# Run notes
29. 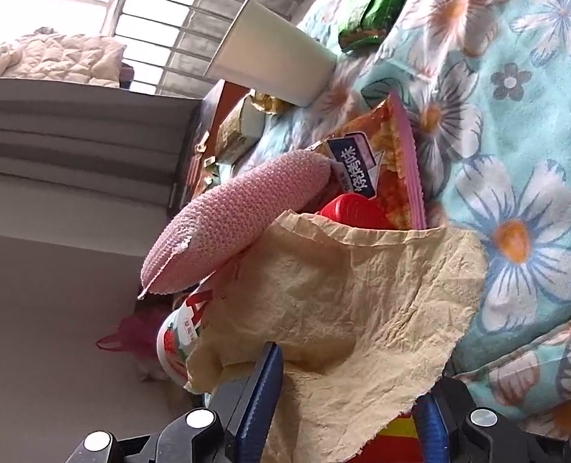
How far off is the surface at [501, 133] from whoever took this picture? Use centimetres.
11.5 centimeters.
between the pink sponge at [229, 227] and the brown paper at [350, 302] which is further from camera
The pink sponge.
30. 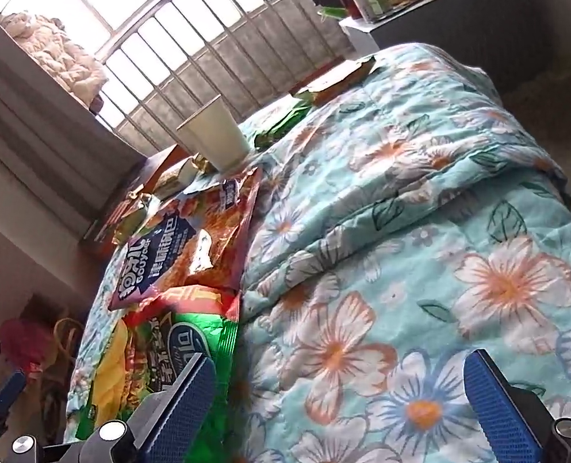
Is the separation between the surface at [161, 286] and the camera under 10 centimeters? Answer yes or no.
No.
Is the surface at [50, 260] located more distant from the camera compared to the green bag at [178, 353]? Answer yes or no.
Yes.
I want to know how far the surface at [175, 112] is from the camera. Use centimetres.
232.4 centimeters.
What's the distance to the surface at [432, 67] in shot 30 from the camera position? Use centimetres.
32.8 centimeters.
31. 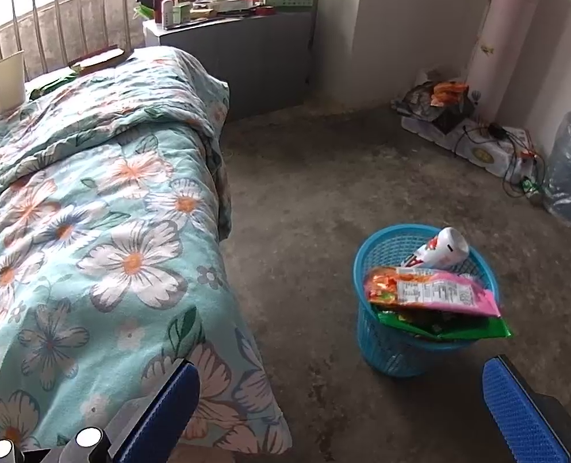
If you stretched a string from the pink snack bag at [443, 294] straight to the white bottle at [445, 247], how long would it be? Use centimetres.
10.4 centimeters.
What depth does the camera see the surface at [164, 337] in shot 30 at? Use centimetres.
25.6 centimeters.
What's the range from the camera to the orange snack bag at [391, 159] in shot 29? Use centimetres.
16.4 centimeters.
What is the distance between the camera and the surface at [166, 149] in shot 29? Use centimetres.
139.0 centimeters.
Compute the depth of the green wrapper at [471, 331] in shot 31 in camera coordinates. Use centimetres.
45.5 centimeters.
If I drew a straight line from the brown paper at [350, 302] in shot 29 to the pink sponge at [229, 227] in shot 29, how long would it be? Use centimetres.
5.9 centimeters.
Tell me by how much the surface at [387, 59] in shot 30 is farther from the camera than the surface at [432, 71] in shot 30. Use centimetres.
7.7 centimeters.
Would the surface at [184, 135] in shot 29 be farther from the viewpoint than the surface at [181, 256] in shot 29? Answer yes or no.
Yes.
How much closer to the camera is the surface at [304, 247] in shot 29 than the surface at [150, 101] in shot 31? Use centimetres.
21.2 centimeters.
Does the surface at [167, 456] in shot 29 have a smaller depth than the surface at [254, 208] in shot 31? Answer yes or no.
Yes.
